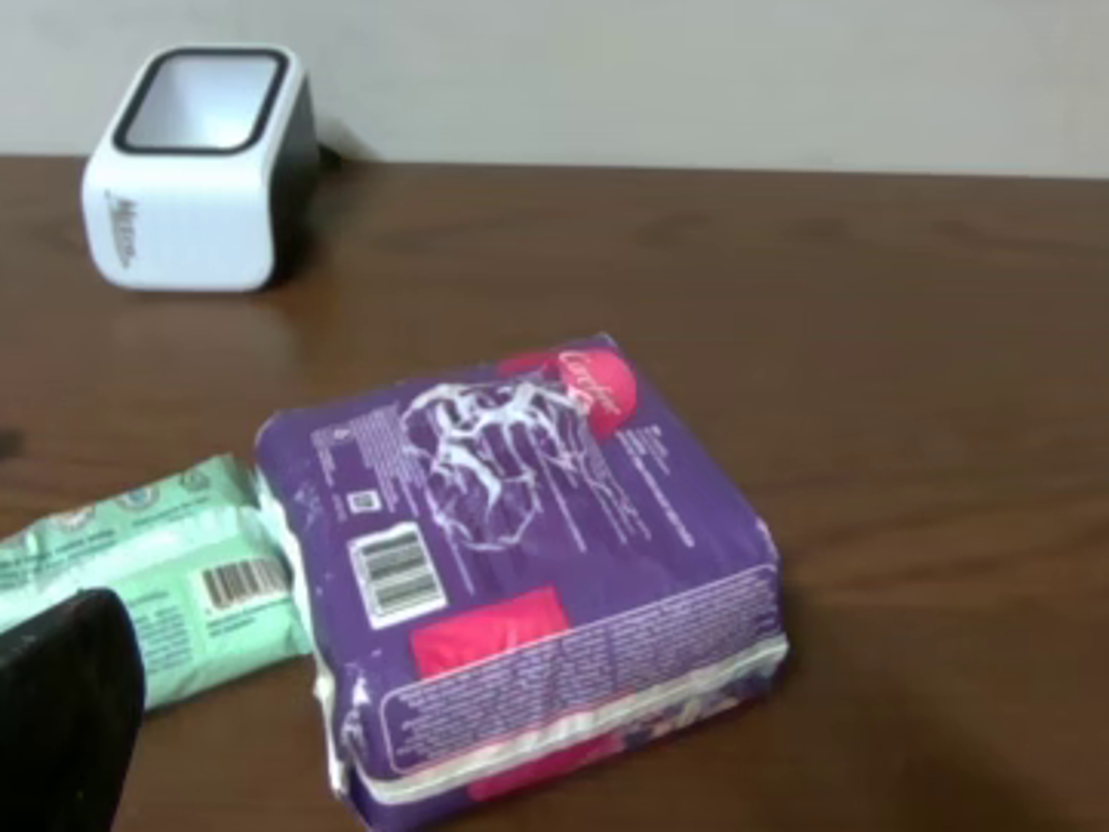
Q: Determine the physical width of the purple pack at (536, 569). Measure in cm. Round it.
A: 11 centimetres
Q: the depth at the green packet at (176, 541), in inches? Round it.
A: 11 inches
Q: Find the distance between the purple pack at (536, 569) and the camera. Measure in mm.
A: 240 millimetres
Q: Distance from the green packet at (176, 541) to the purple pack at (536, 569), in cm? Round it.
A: 12 centimetres
